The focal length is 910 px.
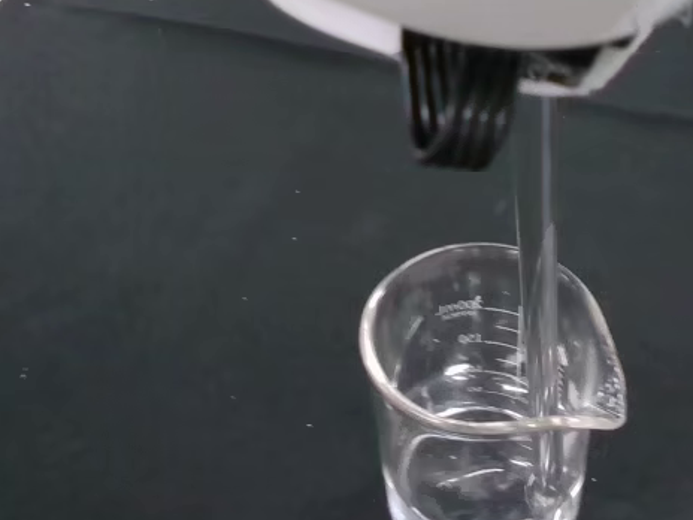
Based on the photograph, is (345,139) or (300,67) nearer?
(345,139)

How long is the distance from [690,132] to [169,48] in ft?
0.97

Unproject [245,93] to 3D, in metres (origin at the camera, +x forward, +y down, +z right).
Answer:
(0.502, -0.092, -0.055)

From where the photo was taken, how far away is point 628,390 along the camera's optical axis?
1.135 feet

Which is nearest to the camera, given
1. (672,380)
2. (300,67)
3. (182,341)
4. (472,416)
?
(472,416)

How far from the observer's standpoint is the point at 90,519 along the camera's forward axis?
0.33m

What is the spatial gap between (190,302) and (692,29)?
12.44 inches

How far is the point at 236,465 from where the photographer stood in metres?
0.34

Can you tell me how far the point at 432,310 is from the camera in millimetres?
280

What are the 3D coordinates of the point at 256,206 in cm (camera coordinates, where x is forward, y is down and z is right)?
(43.8, -2.5, -4.3)

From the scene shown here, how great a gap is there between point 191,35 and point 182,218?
0.16 m

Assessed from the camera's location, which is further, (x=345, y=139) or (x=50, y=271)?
(x=345, y=139)

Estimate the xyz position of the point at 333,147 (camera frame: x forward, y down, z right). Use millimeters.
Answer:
(462, -57, -6)

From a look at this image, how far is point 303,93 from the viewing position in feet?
1.63

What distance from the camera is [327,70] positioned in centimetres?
50.9

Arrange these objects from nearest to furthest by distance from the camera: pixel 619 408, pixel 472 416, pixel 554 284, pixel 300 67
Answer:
pixel 619 408, pixel 554 284, pixel 472 416, pixel 300 67

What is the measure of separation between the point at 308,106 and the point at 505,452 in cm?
28.9

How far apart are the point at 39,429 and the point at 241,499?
0.09 meters

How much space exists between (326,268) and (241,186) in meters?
0.07

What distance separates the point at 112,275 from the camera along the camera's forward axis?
415mm

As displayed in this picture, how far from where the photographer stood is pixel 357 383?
361 mm

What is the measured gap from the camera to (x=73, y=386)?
1.230ft

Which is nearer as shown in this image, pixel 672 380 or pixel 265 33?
pixel 672 380
